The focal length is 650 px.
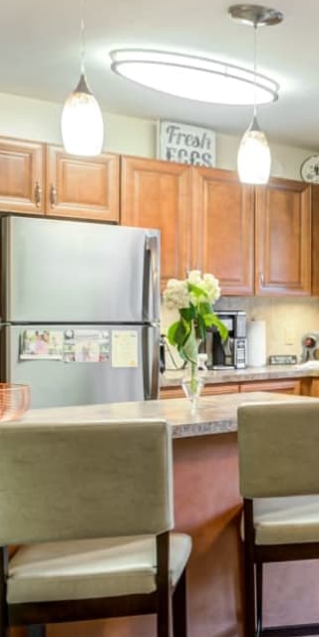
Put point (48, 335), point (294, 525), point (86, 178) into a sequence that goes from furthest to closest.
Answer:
point (86, 178) > point (48, 335) > point (294, 525)

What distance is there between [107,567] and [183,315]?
0.92 meters

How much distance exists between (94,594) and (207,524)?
642 millimetres

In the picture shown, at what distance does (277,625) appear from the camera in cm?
212

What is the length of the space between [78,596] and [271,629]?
748mm

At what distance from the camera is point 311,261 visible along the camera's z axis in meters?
4.46

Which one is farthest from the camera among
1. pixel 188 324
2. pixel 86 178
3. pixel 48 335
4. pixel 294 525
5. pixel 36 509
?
pixel 86 178

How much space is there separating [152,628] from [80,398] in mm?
1261

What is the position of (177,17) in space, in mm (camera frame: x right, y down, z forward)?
(72, -1182, 2550)

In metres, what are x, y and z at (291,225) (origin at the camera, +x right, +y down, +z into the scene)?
(0.88, -0.62, 4.33)

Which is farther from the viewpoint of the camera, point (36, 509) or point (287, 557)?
point (287, 557)

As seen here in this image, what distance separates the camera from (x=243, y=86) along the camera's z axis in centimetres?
337

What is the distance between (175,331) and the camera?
2.16 metres

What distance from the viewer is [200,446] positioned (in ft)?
6.48

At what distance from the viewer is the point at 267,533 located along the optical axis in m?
1.71

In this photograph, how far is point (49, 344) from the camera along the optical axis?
9.47ft

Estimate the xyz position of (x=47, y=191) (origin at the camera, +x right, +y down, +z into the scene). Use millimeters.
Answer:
(-566, -642, 3290)

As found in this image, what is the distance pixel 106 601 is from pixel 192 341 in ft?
3.10

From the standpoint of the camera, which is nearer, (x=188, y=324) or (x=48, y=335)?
(x=188, y=324)

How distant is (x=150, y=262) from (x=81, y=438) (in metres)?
1.93

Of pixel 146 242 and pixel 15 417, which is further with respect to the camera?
pixel 146 242

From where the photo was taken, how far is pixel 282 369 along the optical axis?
403 centimetres

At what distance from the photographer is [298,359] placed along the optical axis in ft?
15.5
